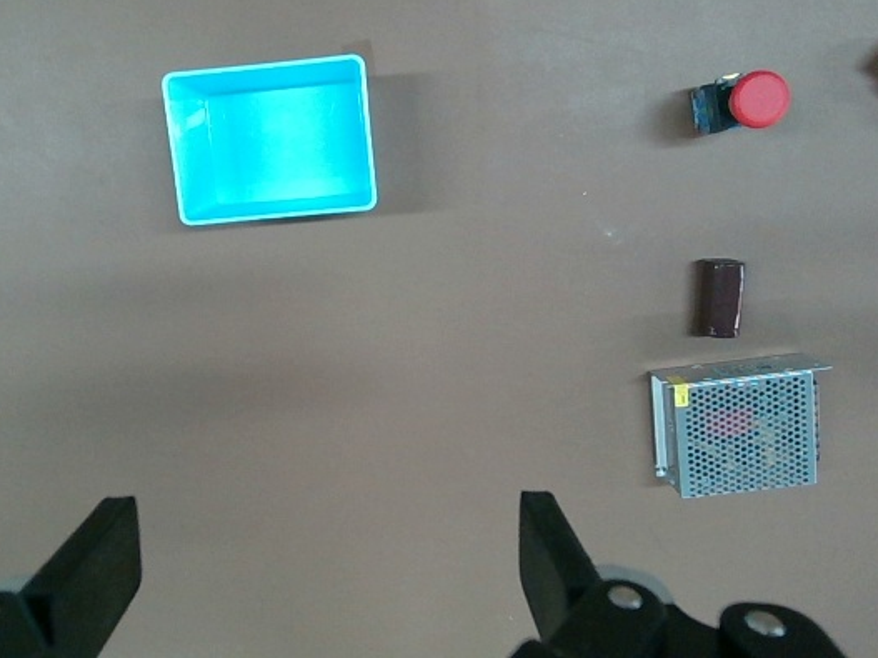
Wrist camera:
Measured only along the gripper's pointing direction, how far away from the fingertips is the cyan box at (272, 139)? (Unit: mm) 375
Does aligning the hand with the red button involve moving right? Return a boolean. True
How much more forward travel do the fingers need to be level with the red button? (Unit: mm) 289
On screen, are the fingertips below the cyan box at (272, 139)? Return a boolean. True
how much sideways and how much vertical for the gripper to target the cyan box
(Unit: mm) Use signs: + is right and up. [-73, 133]
